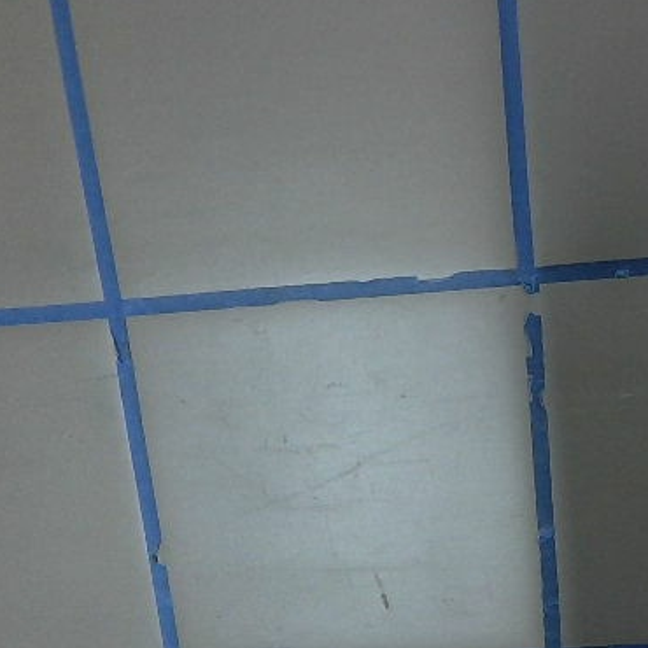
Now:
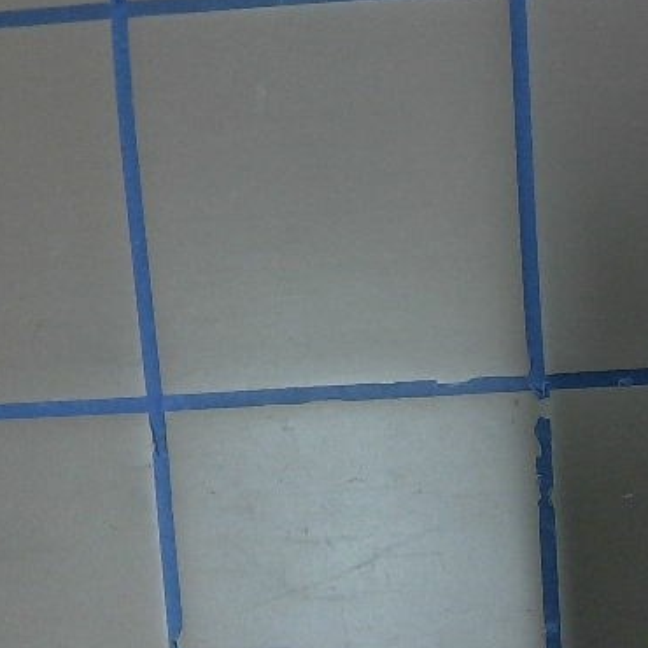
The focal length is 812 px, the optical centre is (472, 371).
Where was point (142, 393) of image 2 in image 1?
[99, 297]
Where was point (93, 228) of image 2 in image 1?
[30, 115]
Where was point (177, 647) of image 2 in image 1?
[157, 561]
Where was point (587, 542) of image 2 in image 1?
[582, 444]
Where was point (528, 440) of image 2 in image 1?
[517, 338]
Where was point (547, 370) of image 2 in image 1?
[536, 262]
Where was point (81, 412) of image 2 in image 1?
[35, 320]
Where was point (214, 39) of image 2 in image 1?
out of view
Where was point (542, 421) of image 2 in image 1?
[532, 317]
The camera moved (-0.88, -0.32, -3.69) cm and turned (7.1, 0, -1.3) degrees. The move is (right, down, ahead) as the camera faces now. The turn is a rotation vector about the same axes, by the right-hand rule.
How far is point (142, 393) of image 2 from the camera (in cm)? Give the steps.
Same point in image 1: (99, 297)
Lens distortion: small
Corrected for the turn = (99, 297) rotated by (-7.1, 0, 1.3) degrees = (101, 389)
Disparity in x = 101 - 142 = -41 px
Pixels from centre = 101 - 472 = -371 px
Depth = (focal length × move right - pixels from centre × move ahead) / disparity = (812 × (-0.88) - (-371) × (-3.69)) / (-41) = (-714.56 - 1368.99) / (-41) = -2083.55 / (-41) = 50.8 cm
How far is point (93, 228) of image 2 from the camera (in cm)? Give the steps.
Same point in image 1: (30, 115)
Lens distortion: small
Corrected for the turn = (30, 115) rotated by (-7.1, 0, 1.3) degrees = (48, 212)
Disparity in x = 48 - 93 = -45 px
Pixels from centre = 48 - 472 = -424 px
Depth = (focal length × move right - pixels from centre × move ahead) / disparity = (812 × (-0.88) - (-424) × (-3.69)) / (-45) = (-714.56 - 1564.56) / (-45) = -2279.12 / (-45) = 50.6 cm
